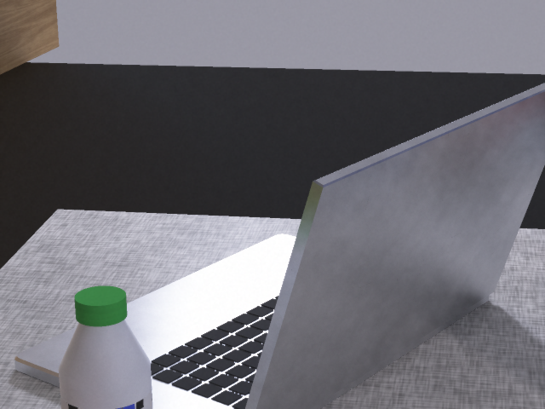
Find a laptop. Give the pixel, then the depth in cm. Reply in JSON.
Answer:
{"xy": [346, 273], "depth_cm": 86.1}

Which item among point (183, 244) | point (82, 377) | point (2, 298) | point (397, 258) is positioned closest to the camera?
point (82, 377)

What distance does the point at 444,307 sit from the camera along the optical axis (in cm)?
104.6

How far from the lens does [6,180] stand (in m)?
4.009

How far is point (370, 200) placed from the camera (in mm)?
835

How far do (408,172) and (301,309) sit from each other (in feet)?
0.375

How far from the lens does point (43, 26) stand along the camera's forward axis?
5656 mm

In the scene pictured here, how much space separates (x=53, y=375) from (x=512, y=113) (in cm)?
38.9

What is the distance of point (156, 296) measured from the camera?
1118 mm

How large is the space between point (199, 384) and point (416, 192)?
0.217 m

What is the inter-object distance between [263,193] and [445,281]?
283.8 centimetres

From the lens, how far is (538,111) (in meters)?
0.991

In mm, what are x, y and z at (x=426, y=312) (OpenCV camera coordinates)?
(119, 83, 1019)

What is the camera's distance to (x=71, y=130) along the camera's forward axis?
178.02 inches

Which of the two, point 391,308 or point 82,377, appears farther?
point 391,308

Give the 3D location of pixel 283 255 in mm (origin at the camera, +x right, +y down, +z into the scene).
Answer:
(10, 46, 1204)

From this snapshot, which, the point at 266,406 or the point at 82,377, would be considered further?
the point at 266,406

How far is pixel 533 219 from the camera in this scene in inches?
142.15
